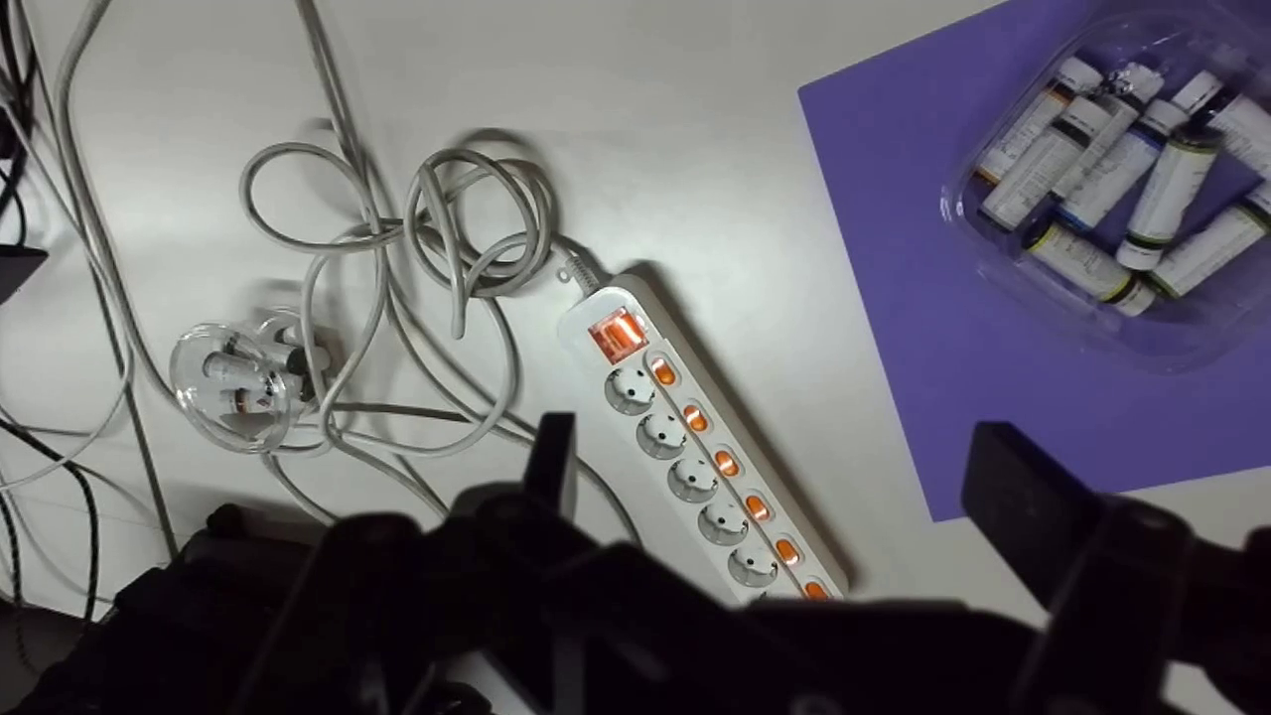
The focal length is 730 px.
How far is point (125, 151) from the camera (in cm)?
62.9
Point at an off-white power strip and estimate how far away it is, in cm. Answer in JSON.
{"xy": [712, 475], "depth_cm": 54.7}
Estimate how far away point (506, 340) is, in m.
0.585
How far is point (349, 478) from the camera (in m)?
0.699
